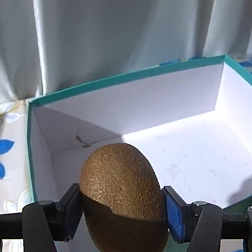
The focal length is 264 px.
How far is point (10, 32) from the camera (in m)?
0.386
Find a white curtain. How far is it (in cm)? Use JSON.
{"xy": [50, 1], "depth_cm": 36.1}
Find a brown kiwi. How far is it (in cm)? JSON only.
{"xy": [120, 187], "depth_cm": 12.3}
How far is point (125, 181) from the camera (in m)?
0.124
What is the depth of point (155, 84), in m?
0.354
